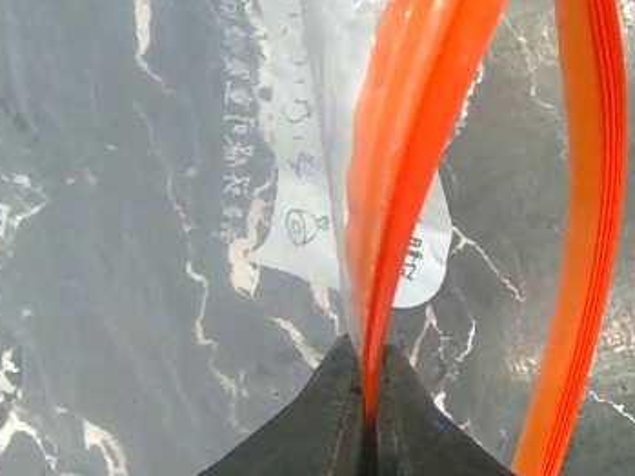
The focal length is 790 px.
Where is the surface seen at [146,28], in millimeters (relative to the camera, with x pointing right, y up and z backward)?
(-59, 73, -282)

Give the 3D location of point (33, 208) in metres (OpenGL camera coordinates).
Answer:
(-0.102, 0.011, -0.295)

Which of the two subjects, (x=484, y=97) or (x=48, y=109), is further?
(x=48, y=109)

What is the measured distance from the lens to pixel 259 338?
0.284 m

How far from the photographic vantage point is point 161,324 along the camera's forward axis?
29.0cm

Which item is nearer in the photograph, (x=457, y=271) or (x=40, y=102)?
(x=457, y=271)

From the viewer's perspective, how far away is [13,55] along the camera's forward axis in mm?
292

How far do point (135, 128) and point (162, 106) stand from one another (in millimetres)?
13

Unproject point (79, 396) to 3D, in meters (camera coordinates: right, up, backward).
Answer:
(-0.088, -0.059, -0.298)

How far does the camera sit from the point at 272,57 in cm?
27.5

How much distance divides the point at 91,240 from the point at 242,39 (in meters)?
0.091

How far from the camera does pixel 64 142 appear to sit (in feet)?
0.955

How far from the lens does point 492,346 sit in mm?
269

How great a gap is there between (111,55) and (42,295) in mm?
91

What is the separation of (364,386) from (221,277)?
0.170 meters

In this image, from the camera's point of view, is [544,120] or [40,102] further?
[40,102]

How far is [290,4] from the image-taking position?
10.72 inches

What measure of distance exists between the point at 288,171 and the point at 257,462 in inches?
7.65

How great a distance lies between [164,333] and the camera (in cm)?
29.0

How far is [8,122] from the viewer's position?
0.294 m
